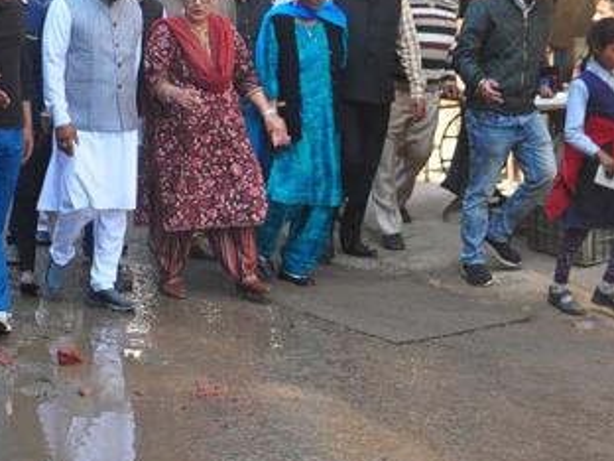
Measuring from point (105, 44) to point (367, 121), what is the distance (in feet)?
6.04

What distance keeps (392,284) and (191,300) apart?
124 cm

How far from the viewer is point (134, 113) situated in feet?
22.3

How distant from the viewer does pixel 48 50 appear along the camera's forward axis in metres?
6.42

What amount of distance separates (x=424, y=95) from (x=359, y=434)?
11.4 ft

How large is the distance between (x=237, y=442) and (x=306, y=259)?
2.71m

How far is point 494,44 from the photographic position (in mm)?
7456

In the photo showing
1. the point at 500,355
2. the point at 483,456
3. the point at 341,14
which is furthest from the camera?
the point at 341,14

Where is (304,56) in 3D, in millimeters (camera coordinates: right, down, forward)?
(-17, -949, 7291)

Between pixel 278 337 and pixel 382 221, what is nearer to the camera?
pixel 278 337

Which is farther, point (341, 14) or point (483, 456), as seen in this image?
point (341, 14)

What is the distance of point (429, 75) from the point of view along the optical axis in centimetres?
863

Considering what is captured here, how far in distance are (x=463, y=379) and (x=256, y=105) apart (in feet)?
6.63

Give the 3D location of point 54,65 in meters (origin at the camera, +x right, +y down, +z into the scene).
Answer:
(-1.23, -0.80, 6.43)

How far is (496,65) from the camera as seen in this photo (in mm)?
7461

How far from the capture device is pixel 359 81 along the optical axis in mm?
7667

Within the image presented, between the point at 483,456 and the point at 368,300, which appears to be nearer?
the point at 483,456

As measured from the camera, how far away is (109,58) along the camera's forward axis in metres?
6.63

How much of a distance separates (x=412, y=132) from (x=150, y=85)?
228 cm

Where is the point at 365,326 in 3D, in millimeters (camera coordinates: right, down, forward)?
(294, 484, 6749)

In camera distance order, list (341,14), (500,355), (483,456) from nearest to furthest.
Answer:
(483,456), (500,355), (341,14)

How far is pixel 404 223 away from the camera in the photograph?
30.5 ft

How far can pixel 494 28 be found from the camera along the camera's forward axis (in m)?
7.44
